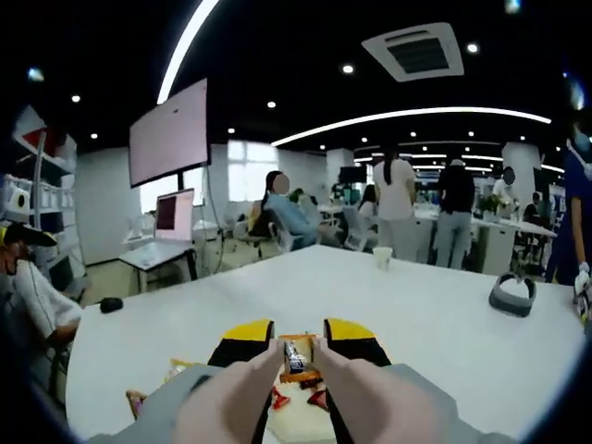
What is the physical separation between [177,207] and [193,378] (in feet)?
2.91

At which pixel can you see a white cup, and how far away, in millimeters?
[383, 257], 678 millimeters

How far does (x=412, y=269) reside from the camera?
666 mm

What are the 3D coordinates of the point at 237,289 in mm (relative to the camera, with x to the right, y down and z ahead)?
(-202, 198, 594)

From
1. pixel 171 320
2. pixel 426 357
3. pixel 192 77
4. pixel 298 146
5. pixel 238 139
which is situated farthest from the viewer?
pixel 298 146

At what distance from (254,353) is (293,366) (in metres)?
0.04

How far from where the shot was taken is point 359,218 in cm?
200.7

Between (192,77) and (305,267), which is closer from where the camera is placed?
(305,267)

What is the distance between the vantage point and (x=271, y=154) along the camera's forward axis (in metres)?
5.50

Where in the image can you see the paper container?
[294,421]

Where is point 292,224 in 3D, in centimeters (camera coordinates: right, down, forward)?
(-6.3, -4.7, 187.0)

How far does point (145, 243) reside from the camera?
1525mm

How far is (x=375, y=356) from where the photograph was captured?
0.07 m

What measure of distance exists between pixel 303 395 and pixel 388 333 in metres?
0.23

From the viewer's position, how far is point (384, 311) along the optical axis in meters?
0.43

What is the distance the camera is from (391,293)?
0.52 meters

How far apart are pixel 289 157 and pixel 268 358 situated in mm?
6120

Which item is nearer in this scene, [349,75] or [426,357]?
[426,357]

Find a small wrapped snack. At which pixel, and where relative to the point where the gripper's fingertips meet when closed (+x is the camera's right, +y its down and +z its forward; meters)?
(294, 356), offset (-0.014, 0.020, -0.029)

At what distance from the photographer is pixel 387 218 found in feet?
5.40
